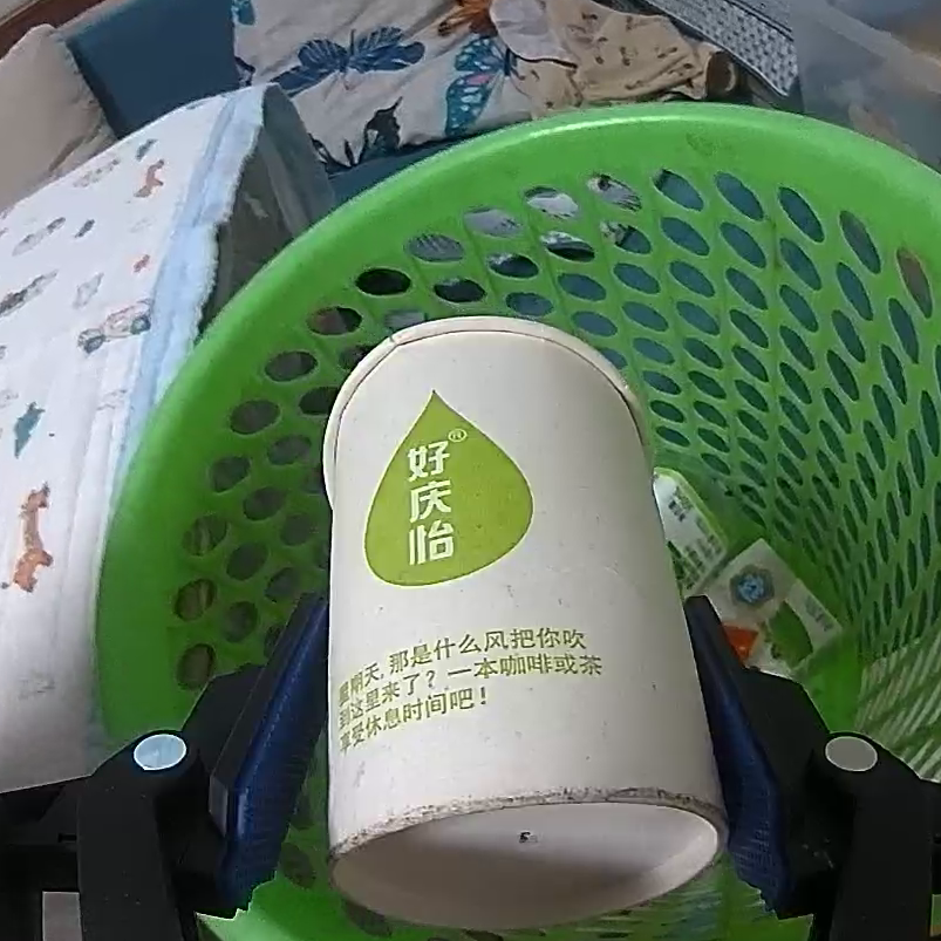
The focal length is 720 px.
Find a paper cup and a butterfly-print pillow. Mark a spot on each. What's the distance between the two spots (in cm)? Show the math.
Paper cup: pixel (519, 747), depth ≈ 7.1 cm
Butterfly-print pillow: pixel (363, 6), depth ≈ 96.1 cm
Gap across the image ≈ 71.1 cm
Depth gap = 96.1 - 7.1 = 89.0 cm
Straight-line distance = sqrt(gap across the image^2 + depth gap^2) = sqrt(71.1^2 + 89.0^2) = 113.9 cm
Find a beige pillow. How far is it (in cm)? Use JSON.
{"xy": [31, 117], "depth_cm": 94.1}
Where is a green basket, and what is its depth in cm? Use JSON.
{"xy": [838, 345], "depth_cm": 23.5}
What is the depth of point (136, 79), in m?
1.04
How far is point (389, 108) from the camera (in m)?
0.97
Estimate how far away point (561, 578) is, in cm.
8.7
